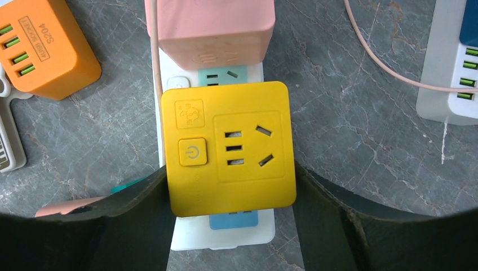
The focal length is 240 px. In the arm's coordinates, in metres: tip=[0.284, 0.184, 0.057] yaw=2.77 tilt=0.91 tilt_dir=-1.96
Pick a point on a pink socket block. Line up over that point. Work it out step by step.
Pink socket block: pixel (215, 32)
Where the gripper would land: (235, 163)
Offset right in the picture ≈ -0.010 m
Offset up in the picture ≈ 0.064 m
Picture right, in the arm's axes = (cos(yaw), sin(yaw)) = (cos(2.77), sin(2.77)) = (-0.932, 0.363)
Picture up, in the arm's axes = (-sin(yaw), cos(yaw)) = (-0.363, -0.932)
Move = offset right * picture right + offset up * picture up = -0.010 * (-0.932, 0.363) + 0.064 * (-0.363, -0.932) = (-0.014, -0.063) m
New position = tip + move = (0.284, 0.184) + (-0.014, -0.063) = (0.270, 0.121) m
Distance to move = sqrt((-0.014)^2 + (-0.063)^2) = 0.065 m
Already lined up (within 0.02 m)? 0.065 >= 0.02, so no
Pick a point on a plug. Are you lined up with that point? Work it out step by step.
Plug: pixel (228, 130)
Where the gripper would land: (235, 163)
Offset right in the picture ≈ -0.004 m
Offset up in the picture ≈ 0.019 m
Picture right, in the arm's axes = (cos(yaw), sin(yaw)) = (cos(2.77), sin(2.77)) = (-0.932, 0.363)
Picture up, in the arm's axes = (-sin(yaw), cos(yaw)) = (-0.363, -0.932)
Move = offset right * picture right + offset up * picture up = -0.004 * (-0.932, 0.363) + 0.019 * (-0.363, -0.932) = (-0.003, -0.019) m
New position = tip + move = (0.284, 0.184) + (-0.003, -0.019) = (0.281, 0.165) m
Distance to move = sqrt((-0.003)^2 + (-0.019)^2) = 0.019 m
Lined up (within 0.02 m)? 0.019 < 0.02, so yes
